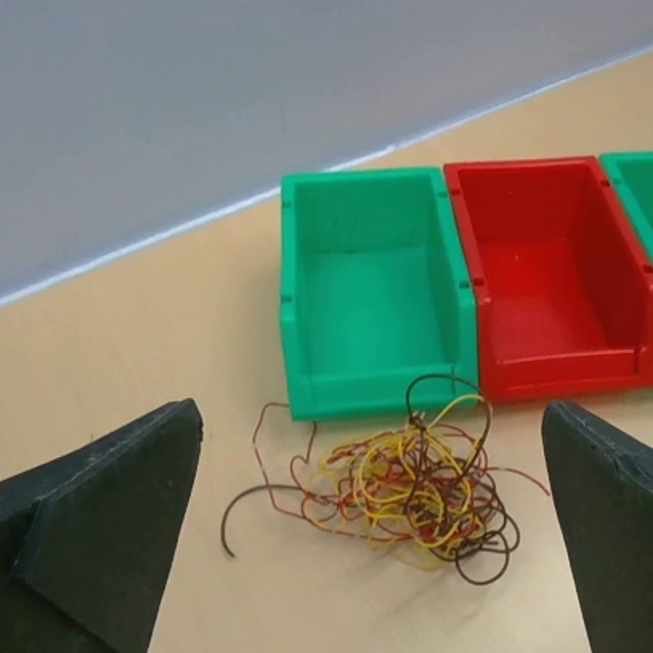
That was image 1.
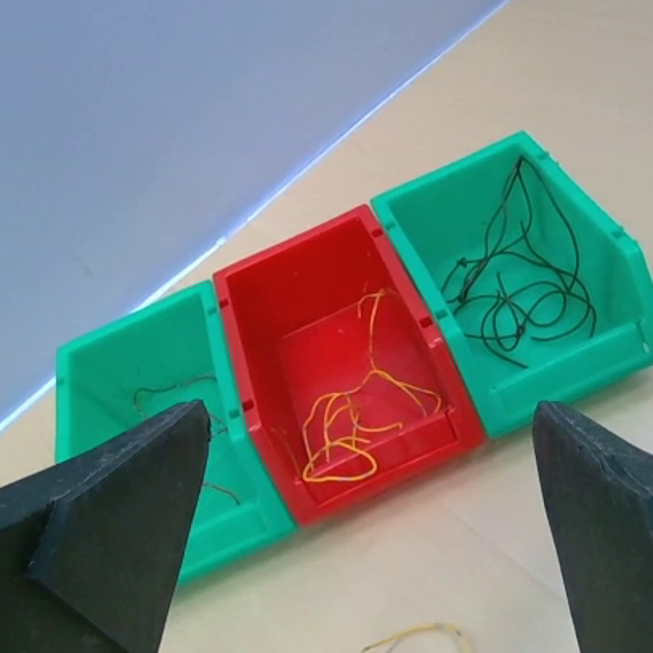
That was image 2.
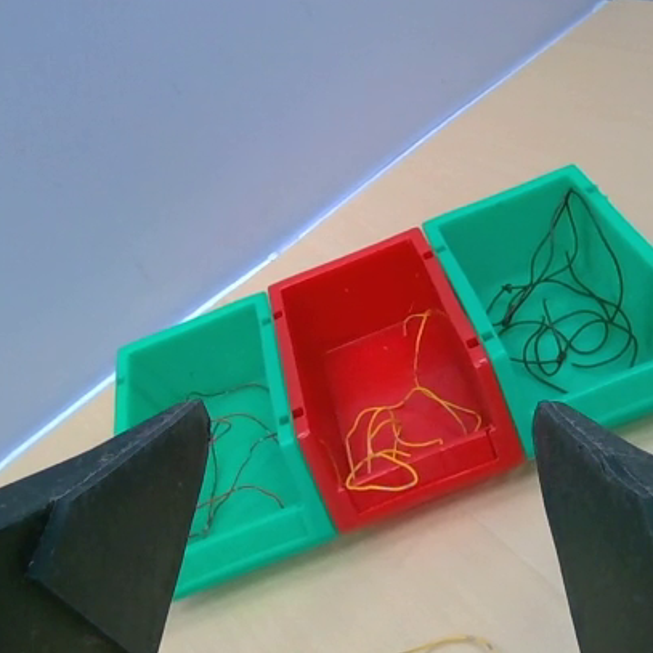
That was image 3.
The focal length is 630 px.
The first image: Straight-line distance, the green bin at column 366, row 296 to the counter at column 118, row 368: 19.0cm.
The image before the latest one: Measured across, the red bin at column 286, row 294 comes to 11.9cm.
